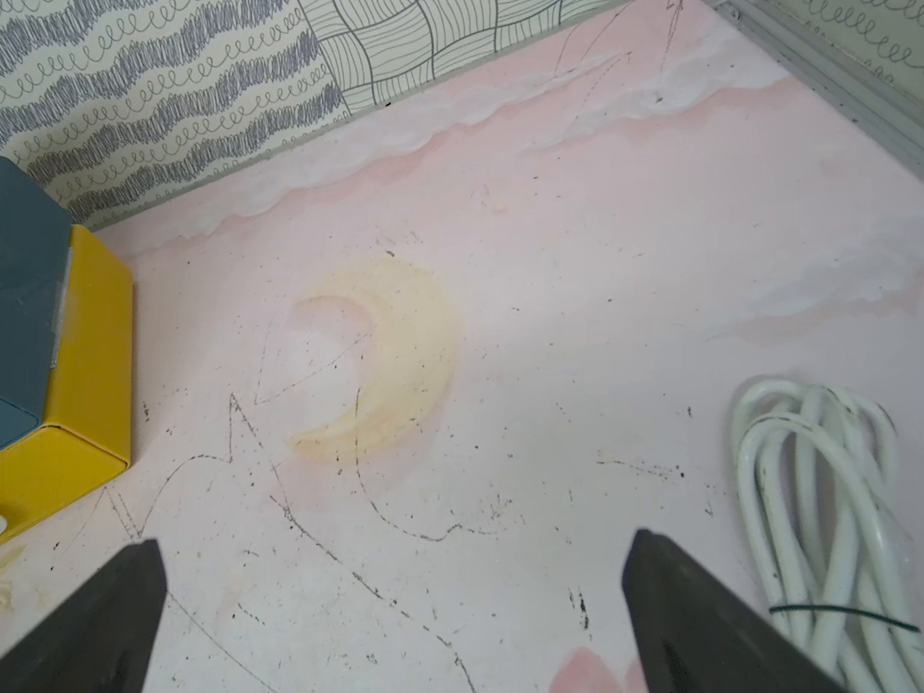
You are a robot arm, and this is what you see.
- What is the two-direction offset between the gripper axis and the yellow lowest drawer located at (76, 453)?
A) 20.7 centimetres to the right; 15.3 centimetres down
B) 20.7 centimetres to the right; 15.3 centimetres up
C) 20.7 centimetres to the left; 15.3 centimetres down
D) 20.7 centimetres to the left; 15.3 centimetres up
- C) 20.7 centimetres to the left; 15.3 centimetres down
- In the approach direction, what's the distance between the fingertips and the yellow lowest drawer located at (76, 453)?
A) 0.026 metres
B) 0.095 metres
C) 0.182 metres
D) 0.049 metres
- C) 0.182 metres
